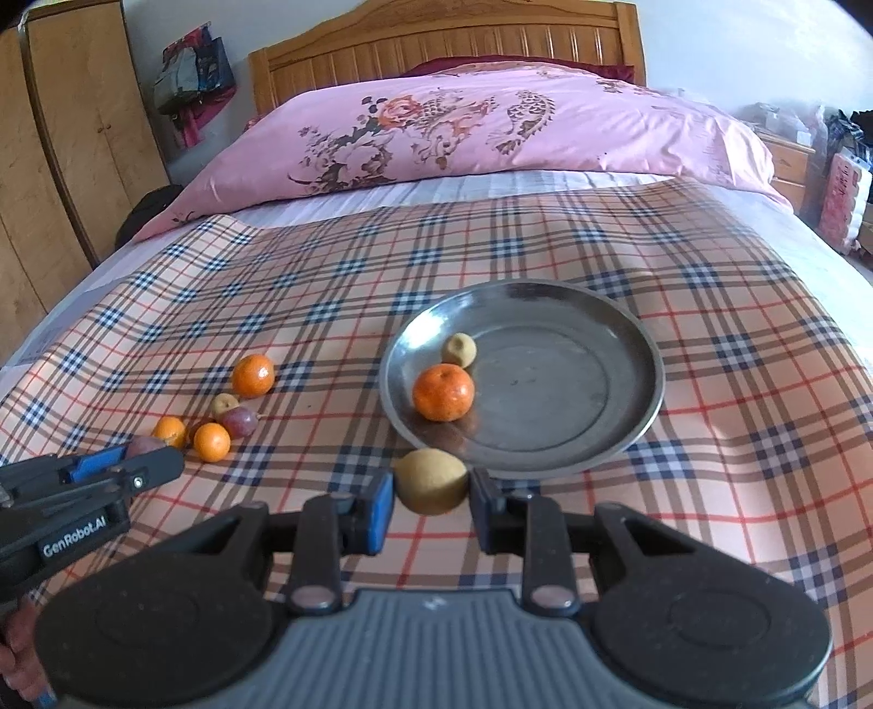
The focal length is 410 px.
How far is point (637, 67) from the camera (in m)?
1.294
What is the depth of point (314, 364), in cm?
37.0
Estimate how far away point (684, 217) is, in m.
0.433
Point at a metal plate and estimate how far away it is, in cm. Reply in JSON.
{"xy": [568, 372], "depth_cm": 31.2}
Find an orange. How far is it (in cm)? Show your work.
Pixel: (443, 390)
Edge pixels: (412, 392), (474, 392)
Size in pixels = 474 - 412 = 62 px
Actual size ≈ 4.3 cm
Depth = focal length × actual size / size in pixels = 410 × 4.3 / 62 = 28.4 cm
